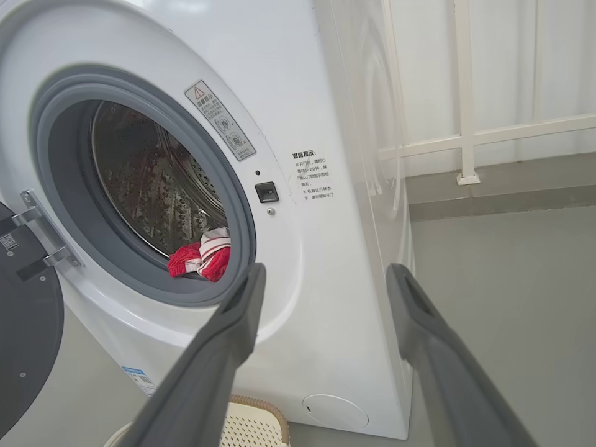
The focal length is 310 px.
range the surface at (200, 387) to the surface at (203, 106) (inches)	11.4
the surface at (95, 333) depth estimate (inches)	24.0
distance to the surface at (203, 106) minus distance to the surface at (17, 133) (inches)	-4.5
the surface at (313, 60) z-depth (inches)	9.0
